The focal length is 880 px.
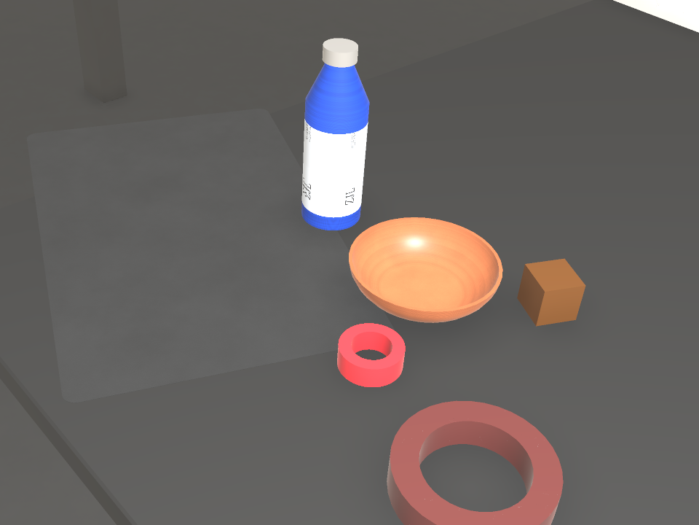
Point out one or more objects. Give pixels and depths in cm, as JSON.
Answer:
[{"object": "bottle", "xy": [335, 140], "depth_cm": 76.6}]

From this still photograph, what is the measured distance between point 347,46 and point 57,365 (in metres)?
0.349

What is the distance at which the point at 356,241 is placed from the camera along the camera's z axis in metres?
0.753

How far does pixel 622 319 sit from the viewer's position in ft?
2.452

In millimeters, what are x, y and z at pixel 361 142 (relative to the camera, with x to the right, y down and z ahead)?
(11, -106, 781)

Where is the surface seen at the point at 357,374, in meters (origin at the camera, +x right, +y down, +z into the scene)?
(0.006, 0.084, 0.661)

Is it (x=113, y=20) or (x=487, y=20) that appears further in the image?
(x=487, y=20)

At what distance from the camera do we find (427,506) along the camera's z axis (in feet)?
1.814

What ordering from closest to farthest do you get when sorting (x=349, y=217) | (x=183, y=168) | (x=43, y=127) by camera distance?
(x=349, y=217), (x=183, y=168), (x=43, y=127)

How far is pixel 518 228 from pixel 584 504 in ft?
1.056

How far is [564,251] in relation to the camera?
822mm

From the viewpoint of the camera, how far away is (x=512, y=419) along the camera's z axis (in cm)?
61.6

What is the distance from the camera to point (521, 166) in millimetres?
940

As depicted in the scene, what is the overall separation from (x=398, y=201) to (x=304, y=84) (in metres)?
1.852

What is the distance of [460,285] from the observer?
764mm

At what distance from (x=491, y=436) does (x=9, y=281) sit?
1.372ft

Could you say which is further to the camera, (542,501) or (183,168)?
(183,168)

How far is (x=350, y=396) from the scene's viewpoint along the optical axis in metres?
0.657
